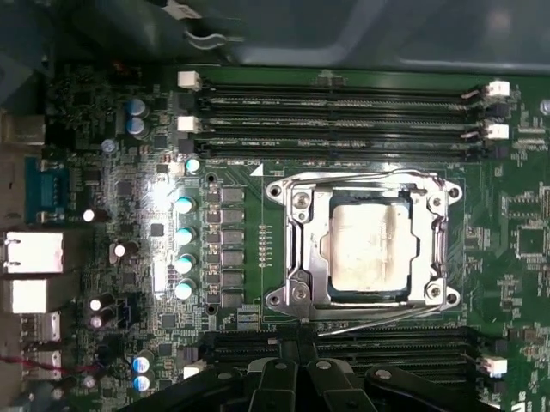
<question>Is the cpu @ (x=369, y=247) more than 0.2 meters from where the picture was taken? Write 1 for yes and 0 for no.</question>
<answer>0</answer>
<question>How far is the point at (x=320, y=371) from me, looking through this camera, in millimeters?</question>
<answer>112 millimeters</answer>
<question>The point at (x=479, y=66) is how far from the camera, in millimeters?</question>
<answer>175 millimeters</answer>
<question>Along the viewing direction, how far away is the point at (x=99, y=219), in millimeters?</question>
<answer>166 millimeters</answer>
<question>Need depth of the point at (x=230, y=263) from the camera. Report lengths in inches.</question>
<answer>6.7 inches</answer>
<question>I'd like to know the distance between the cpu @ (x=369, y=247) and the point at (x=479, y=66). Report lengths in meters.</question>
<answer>0.111 meters</answer>
